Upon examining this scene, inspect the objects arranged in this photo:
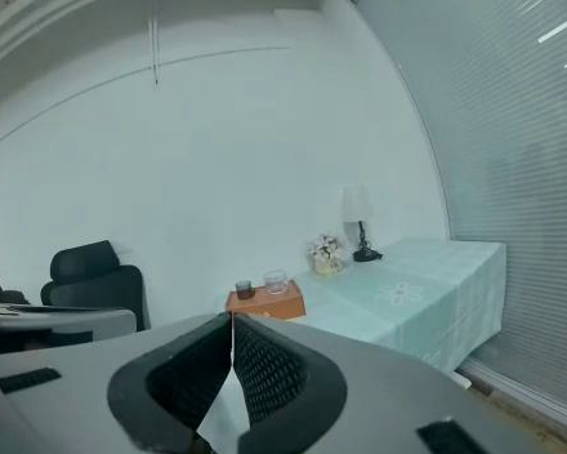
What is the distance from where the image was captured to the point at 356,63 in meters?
1.163

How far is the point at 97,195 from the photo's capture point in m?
0.708

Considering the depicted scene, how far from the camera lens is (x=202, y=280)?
2.841 feet

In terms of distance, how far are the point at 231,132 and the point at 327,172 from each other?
0.554m

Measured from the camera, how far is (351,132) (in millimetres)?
1109

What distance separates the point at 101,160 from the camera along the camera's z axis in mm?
712

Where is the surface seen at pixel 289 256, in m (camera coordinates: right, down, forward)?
(0.031, 0.145, 0.988)

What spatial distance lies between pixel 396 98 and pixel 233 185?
107.8cm

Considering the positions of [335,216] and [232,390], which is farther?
[335,216]

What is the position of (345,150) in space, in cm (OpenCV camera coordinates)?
(36.9, -43.2, 109.3)

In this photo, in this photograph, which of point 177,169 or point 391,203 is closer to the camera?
point 177,169

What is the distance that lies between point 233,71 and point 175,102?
0.390 meters

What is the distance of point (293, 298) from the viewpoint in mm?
584

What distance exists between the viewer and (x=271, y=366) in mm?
77

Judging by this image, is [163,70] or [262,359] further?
[163,70]

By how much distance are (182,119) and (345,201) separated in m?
0.956

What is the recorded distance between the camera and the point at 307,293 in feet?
2.455
